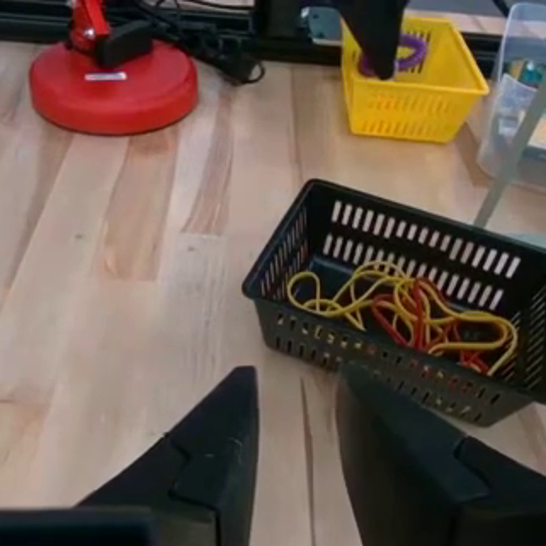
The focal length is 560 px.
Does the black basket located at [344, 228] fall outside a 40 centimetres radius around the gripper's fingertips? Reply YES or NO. NO.
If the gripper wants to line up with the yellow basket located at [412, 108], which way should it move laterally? Right.
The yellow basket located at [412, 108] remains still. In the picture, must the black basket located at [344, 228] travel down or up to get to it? Up.
